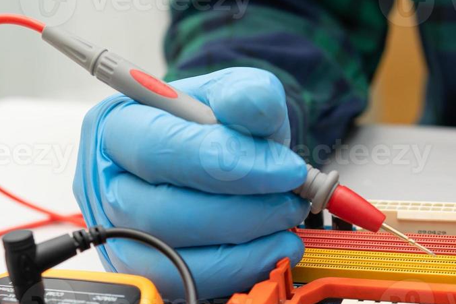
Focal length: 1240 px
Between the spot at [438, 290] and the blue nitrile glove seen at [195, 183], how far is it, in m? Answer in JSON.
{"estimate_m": 0.083}
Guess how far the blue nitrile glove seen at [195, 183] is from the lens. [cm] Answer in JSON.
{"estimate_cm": 39.2}
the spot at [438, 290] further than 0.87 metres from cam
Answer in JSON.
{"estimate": false}
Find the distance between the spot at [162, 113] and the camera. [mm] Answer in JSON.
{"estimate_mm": 394}
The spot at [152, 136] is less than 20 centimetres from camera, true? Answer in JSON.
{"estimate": false}
